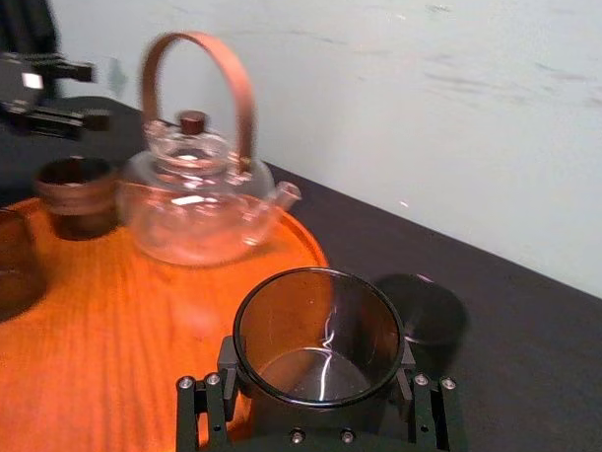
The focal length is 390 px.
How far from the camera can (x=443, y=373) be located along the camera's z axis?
24.4 cm

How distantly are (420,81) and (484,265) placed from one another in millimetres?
208

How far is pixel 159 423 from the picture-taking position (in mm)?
224

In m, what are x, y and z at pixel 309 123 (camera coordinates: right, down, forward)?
(0.012, -0.139, 0.530)

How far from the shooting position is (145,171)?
0.343 metres

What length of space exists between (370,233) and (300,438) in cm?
33.0

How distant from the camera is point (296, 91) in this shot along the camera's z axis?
526 millimetres

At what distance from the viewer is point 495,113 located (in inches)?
15.23

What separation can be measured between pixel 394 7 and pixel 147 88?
0.268 metres

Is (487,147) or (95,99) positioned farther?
(95,99)

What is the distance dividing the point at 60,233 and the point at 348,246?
0.926 feet

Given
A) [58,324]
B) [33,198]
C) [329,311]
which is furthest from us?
[33,198]

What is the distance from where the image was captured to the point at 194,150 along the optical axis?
0.335 metres

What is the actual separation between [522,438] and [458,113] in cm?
30.4

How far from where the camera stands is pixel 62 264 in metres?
0.341

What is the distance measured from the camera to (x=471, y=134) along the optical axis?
0.407m

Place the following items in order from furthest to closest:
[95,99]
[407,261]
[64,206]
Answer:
[95,99], [407,261], [64,206]

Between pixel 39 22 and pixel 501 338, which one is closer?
pixel 501 338

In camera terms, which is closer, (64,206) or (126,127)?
(64,206)

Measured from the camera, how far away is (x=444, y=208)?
452mm

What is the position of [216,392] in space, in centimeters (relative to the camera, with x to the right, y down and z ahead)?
(-3.3, 6.4, 14.7)

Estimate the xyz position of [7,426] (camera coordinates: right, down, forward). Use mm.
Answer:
(-166, 113, 215)
